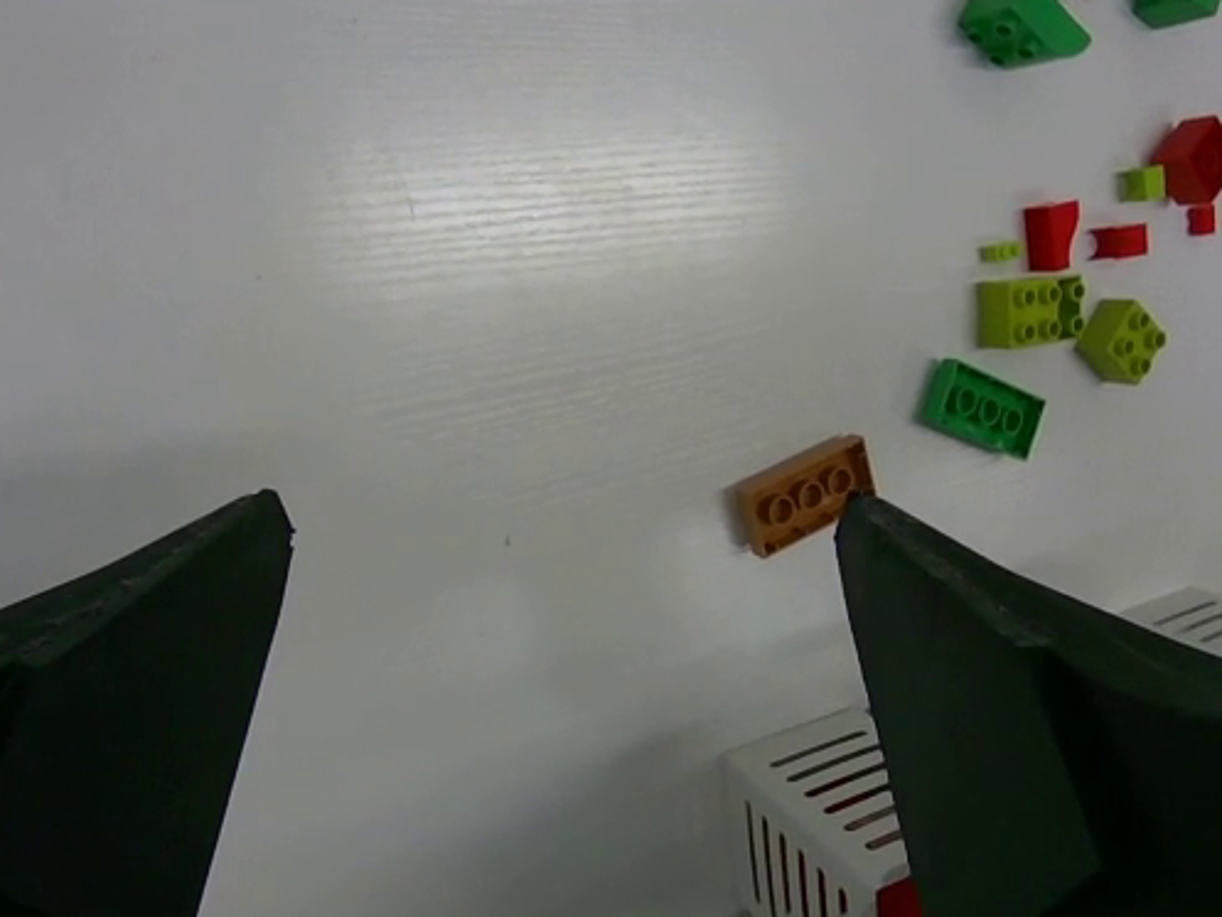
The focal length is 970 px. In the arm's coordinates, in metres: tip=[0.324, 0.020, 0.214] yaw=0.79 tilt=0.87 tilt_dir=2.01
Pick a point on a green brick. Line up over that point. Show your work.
Green brick: pixel (1016, 23)
Spot straight below the gripper: (354, 415)
Offset right in the picture: about 0.279 m
Offset up in the picture: about 0.161 m
Picture right, in the arm's axes = (cos(yaw), sin(yaw)) = (cos(0.79), sin(0.79)) = (0.704, 0.710)
Picture up, in the arm's axes = (-sin(yaw), cos(yaw)) = (-0.710, 0.704)
Move = offset right * picture right + offset up * picture up = 0.279 * (0.704, 0.710) + 0.161 * (-0.710, 0.704) = (0.082, 0.311) m
Target = tip + move = (0.324, 0.020) + (0.082, 0.311) = (0.406, 0.331) m
Distance to move = sqrt(0.082^2 + 0.311^2) = 0.322 m
Lined up already (within 0.02 m)? 0.322 >= 0.02, so no
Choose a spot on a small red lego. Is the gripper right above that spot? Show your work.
Small red lego: pixel (1048, 224)
Spot straight below the gripper: (354, 415)
Offset right in the picture: about 0.321 m
Offset up in the picture: about 0.078 m
Picture right, in the arm's axes = (cos(yaw), sin(yaw)) = (cos(0.79), sin(0.79)) = (0.704, 0.710)
Picture up, in the arm's axes = (-sin(yaw), cos(yaw)) = (-0.710, 0.704)
Move = offset right * picture right + offset up * picture up = 0.321 * (0.704, 0.710) + 0.078 * (-0.710, 0.704) = (0.171, 0.283) m
Target = tip + move = (0.324, 0.020) + (0.171, 0.283) = (0.495, 0.303) m
Distance to move = sqrt(0.171^2 + 0.283^2) = 0.331 m
Lined up (within 0.02 m)? 0.331 >= 0.02, so no
